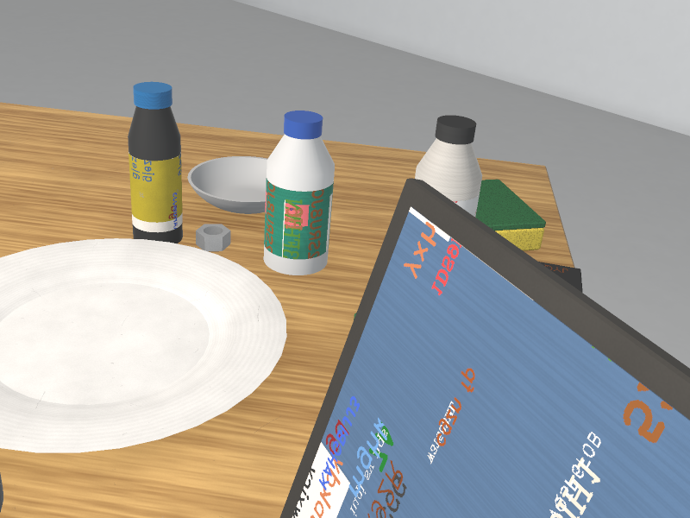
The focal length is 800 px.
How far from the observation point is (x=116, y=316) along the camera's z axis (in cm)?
57.4

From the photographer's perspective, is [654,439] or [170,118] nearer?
[654,439]

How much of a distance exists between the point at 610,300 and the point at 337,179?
1257 mm

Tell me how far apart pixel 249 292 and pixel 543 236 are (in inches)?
12.11

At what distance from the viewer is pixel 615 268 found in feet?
6.72

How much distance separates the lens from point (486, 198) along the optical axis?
75.2 centimetres

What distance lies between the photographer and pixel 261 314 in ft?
1.89

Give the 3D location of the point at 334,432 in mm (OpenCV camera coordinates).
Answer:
(-5, 74, 339)

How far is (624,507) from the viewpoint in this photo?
21.9cm

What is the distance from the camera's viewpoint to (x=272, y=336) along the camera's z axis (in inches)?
21.68

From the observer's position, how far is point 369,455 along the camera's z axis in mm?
317

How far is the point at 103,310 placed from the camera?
57.9 centimetres

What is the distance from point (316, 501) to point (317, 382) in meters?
0.19

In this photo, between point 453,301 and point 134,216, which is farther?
point 134,216

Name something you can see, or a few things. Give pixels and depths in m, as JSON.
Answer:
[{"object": "nut", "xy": [213, 237], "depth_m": 0.672}, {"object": "plate", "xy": [127, 342], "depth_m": 0.547}, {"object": "bottle", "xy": [155, 165], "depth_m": 0.640}]

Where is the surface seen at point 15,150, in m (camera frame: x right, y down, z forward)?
(-0.346, -0.114, 0.838)

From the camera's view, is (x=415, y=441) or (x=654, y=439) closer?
(x=654, y=439)

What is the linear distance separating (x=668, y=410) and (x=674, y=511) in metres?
0.03
